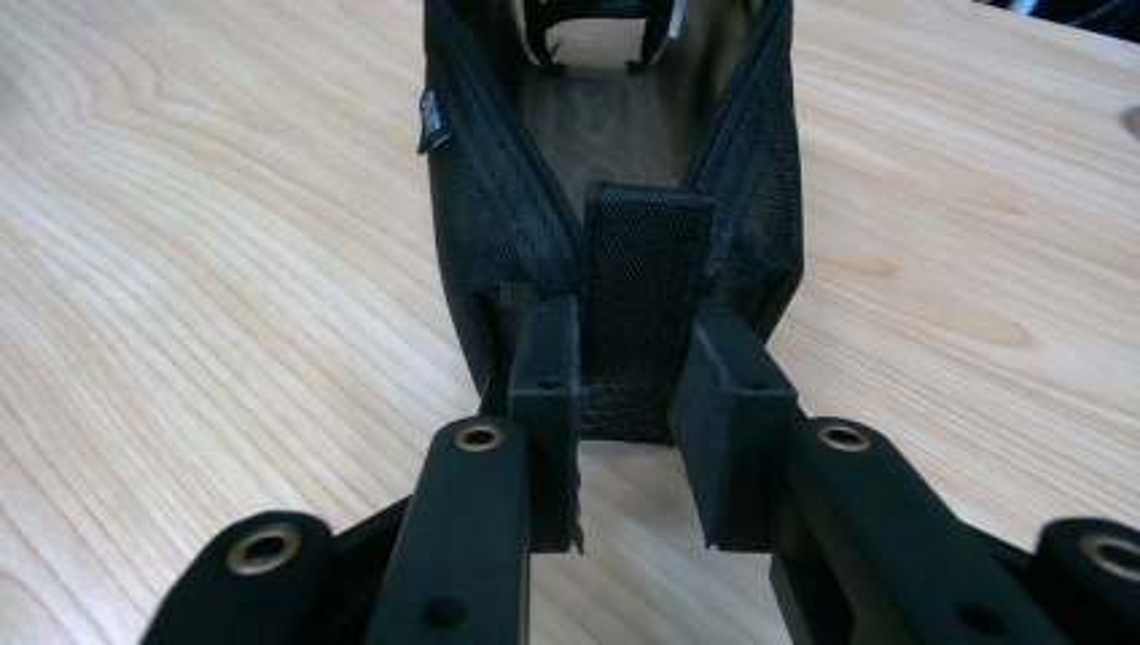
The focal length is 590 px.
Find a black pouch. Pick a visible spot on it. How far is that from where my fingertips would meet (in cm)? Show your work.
Where the fingertips would meet: pixel (615, 356), depth ≈ 11.2 cm
Black pouch: pixel (614, 165), depth ≈ 21.8 cm
Forward = object depth − fingertip depth = 21.8 − 11.2 = 10.6 cm
Right of the fingertips ≈ 0.8 cm
Down from the fingertips ≈ -6.5 cm
Total distance = √(forward² + right² + down²) = √(10.6² + 0.8² + (-6.5)²) = 12.5 cm
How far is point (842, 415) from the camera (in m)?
0.156
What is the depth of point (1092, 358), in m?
0.170
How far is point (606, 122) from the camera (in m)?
0.235
